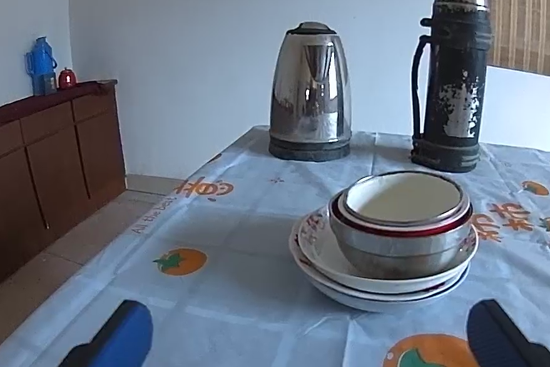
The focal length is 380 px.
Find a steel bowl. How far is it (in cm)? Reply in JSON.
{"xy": [389, 256], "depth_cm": 29.1}
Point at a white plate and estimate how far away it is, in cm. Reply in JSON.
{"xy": [316, 239], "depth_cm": 38.9}
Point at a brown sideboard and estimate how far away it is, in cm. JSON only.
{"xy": [59, 154], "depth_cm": 184.4}
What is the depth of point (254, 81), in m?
2.029
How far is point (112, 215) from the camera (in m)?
2.191
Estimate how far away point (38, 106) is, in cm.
167.8
